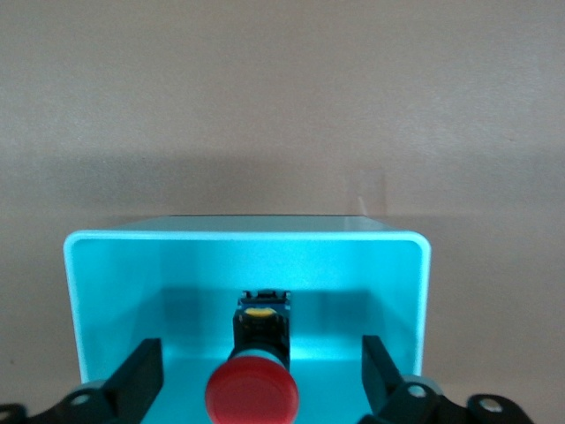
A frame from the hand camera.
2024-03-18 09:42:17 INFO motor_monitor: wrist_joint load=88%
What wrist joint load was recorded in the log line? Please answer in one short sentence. The recorded wrist joint load was 88%.
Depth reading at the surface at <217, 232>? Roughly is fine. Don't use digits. Sixteen centimetres.
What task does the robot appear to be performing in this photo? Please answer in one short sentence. The gripper appears to be placing an object into a container or lifting it out of one.
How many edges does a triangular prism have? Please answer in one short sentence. A triangular prism has nine edges.
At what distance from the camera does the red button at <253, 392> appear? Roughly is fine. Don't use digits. Fourteen centimetres.
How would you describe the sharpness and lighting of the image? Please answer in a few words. Slightly soft and grainy, with uneven lighting.
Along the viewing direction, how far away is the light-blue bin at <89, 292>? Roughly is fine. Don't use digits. Fifteen centimetres.
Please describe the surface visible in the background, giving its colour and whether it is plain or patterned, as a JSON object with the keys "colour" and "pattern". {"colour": "greyish beige", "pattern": "plain"}
